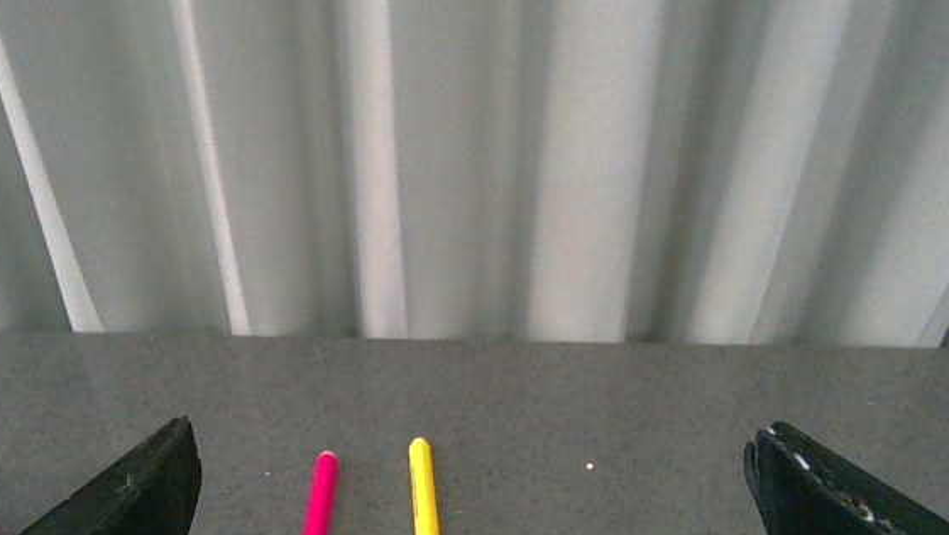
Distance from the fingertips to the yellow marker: 37.5 centimetres.
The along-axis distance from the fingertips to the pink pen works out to 23.8 centimetres.
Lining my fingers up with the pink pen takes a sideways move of 6.8 centimetres to the left.
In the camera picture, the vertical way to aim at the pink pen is down.
